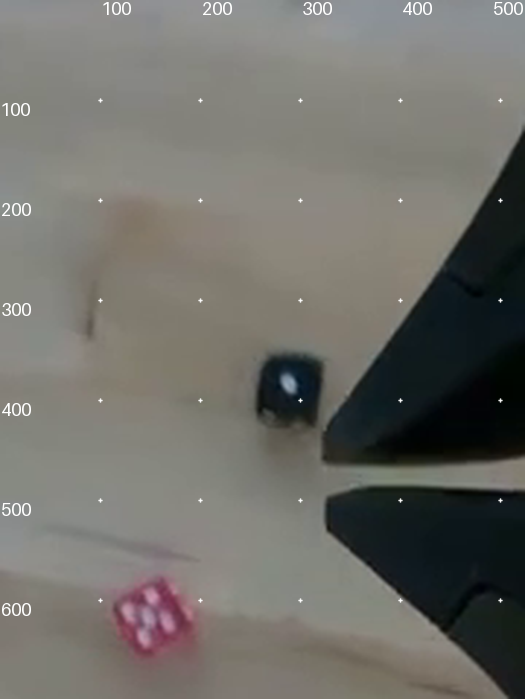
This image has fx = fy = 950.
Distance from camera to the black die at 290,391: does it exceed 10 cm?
yep
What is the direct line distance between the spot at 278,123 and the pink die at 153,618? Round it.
approx. 12 cm
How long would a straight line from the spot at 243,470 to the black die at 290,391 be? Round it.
approx. 2 cm
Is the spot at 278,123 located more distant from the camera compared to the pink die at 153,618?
yep
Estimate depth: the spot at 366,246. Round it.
approx. 22 cm
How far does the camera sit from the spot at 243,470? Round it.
approx. 21 cm
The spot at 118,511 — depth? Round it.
approx. 21 cm
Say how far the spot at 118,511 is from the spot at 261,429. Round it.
approx. 4 cm
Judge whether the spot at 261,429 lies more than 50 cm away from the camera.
nope
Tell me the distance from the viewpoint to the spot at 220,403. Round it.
approx. 22 cm
